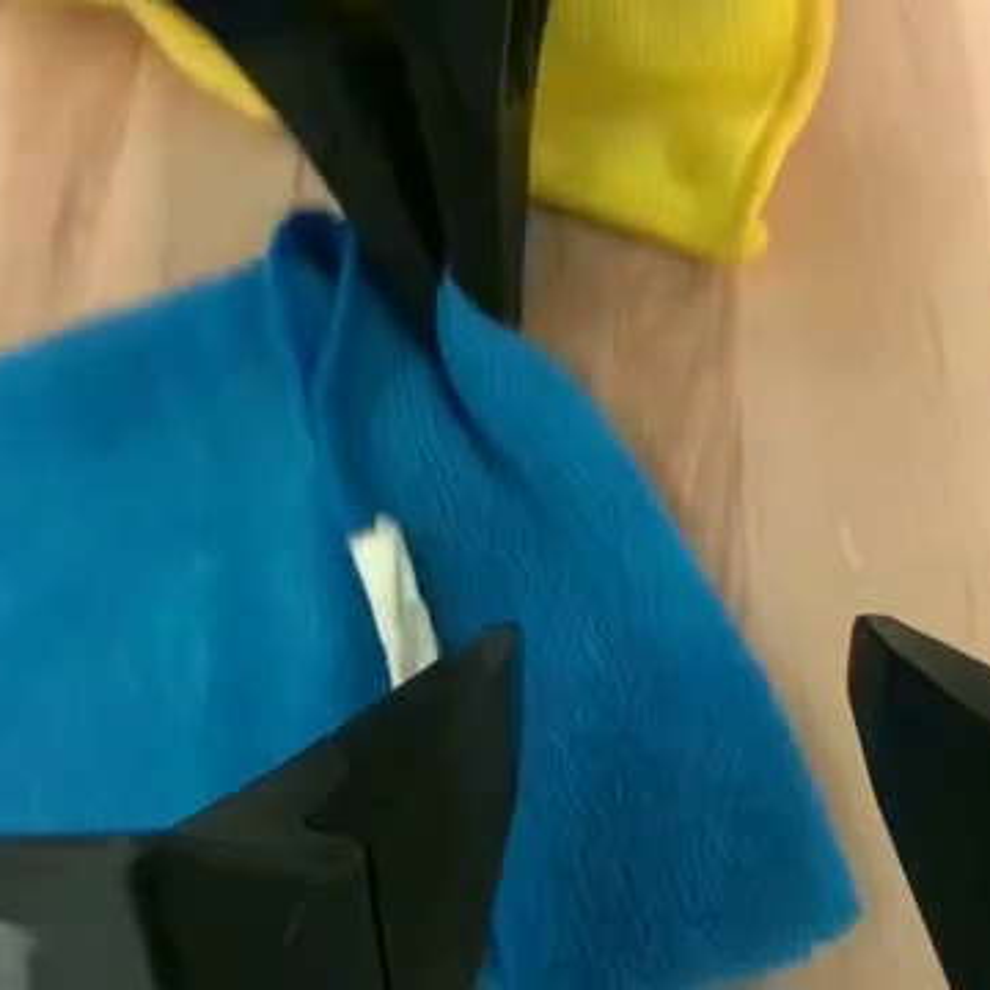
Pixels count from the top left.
1. Across the image, toward the towel at (680, 83), which way does the blue cloth at (45, 633) need to go? Left or right?
right
2. Which is it in the photo: is the towel at (680, 83) up or down from the blue cloth at (45, 633)?
up
